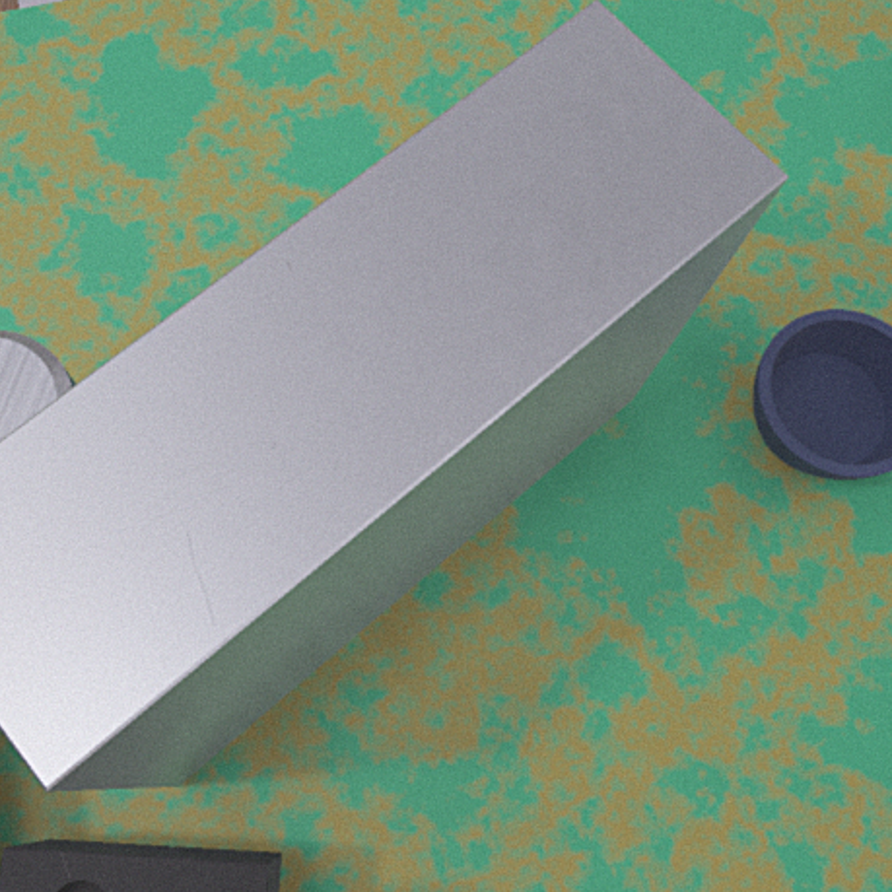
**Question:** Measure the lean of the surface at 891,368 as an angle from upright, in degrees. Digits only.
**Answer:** 15

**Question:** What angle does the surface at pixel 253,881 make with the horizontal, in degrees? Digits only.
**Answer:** 0

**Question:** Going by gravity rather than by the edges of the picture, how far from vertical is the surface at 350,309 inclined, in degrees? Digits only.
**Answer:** 90

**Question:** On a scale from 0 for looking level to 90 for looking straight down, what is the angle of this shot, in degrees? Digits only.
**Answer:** 72

